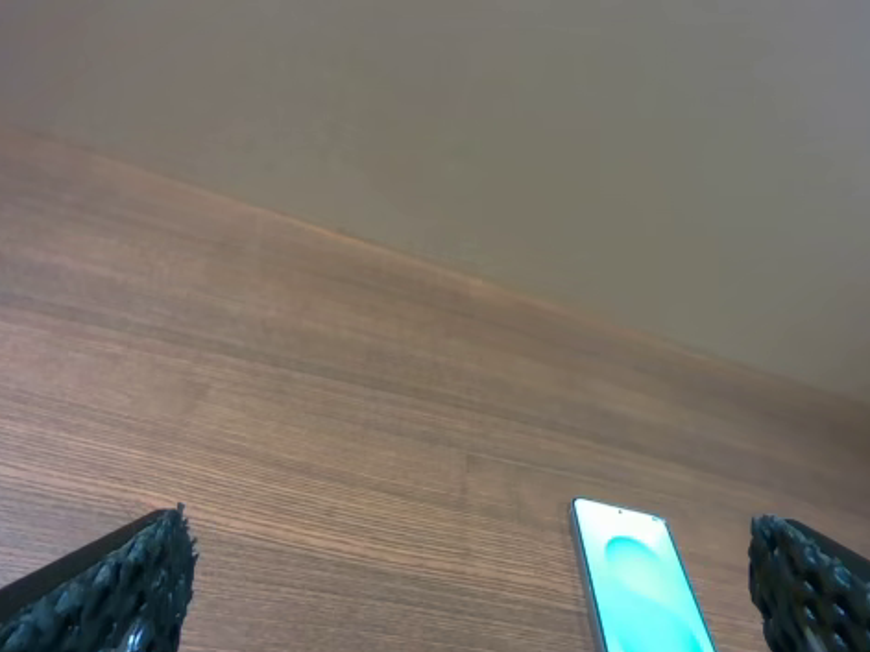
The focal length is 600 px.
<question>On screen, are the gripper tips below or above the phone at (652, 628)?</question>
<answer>above</answer>
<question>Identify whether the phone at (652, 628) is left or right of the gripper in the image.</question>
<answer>right</answer>
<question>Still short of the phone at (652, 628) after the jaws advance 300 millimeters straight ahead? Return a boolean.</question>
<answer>false</answer>
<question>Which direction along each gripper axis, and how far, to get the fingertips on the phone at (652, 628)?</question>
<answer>91 millimeters to the right, 210 millimeters down, 146 millimeters forward</answer>
